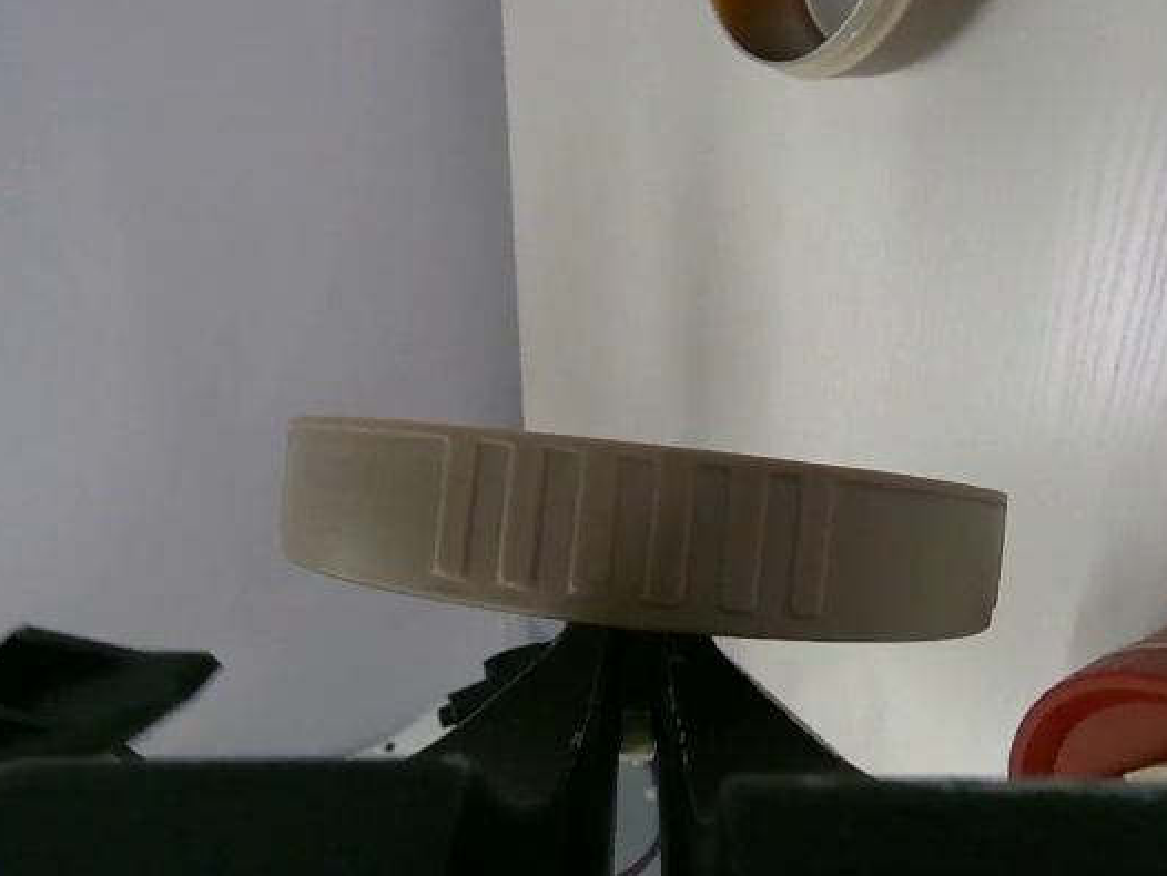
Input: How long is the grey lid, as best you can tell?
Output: Maybe 94 mm.
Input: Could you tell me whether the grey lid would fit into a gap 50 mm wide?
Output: yes
